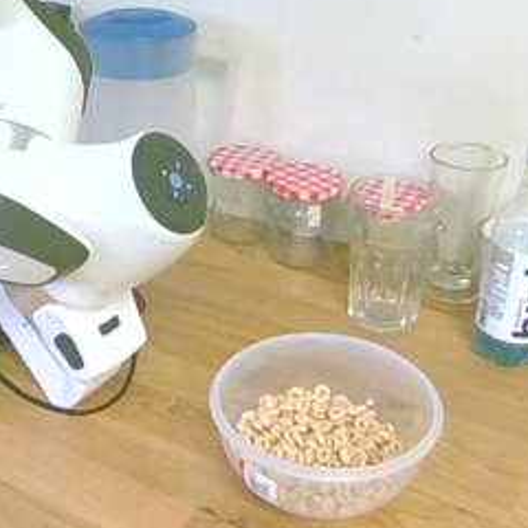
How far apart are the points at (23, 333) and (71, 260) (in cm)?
18.0
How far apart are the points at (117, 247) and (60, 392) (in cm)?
20.0
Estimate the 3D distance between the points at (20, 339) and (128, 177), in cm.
23.9
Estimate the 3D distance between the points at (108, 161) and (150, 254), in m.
0.06
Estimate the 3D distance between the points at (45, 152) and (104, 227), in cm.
5.7
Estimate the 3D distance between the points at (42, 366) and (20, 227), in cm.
21.3
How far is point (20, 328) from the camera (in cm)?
68.5
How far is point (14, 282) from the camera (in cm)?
54.5
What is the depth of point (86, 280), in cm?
56.8
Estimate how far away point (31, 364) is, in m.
0.70
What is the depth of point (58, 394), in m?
0.69
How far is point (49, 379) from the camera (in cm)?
68.8
